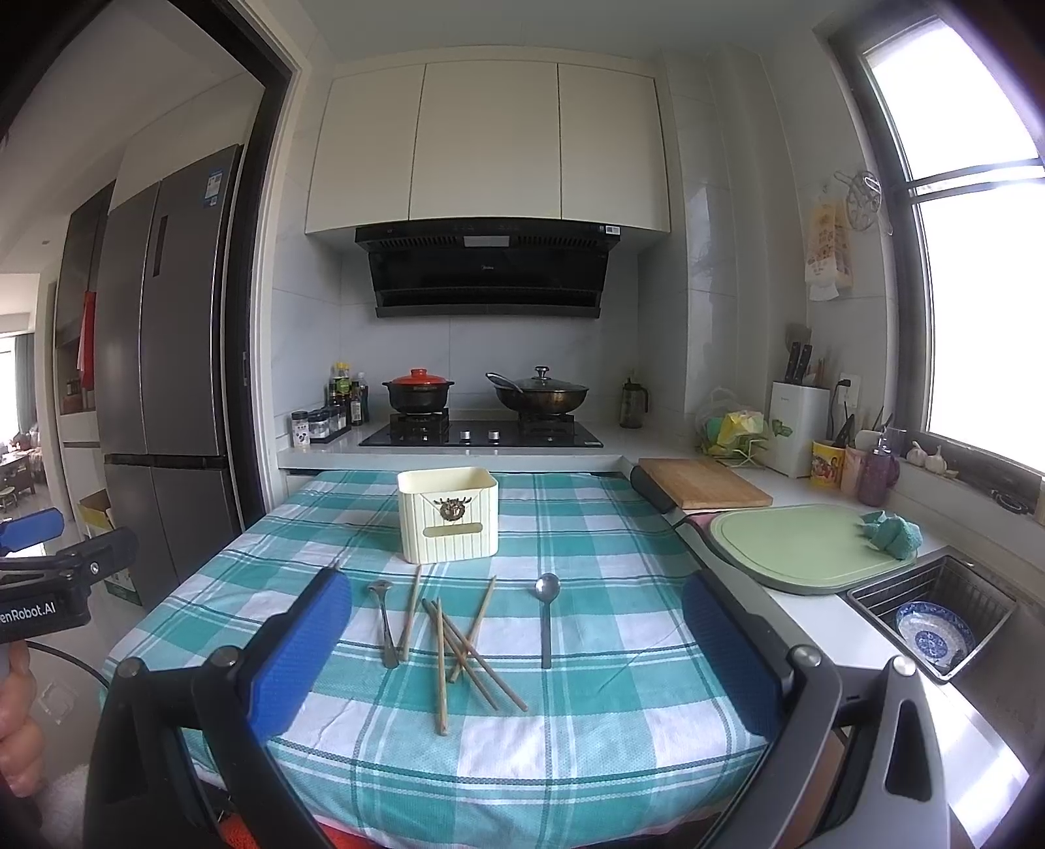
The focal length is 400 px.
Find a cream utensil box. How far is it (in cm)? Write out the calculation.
Position in the image: (448, 508)
Edge pixels: (400, 518), (498, 510)
Span in pixels = √((498 - 400)² + (518 - 510)²) = 98 px
Real span ≈ 15.8 cm
Depth = focal length · real span / span in pixels = 400 · 15.8 / 98 = 64.5 cm
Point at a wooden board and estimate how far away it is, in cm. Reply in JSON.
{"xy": [698, 484], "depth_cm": 79.7}
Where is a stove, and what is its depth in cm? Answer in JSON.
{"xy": [408, 428], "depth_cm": 132.6}
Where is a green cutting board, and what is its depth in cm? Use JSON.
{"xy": [807, 549], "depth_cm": 49.0}
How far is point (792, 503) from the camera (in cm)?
71.2
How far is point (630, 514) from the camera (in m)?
0.852
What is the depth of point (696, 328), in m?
1.126
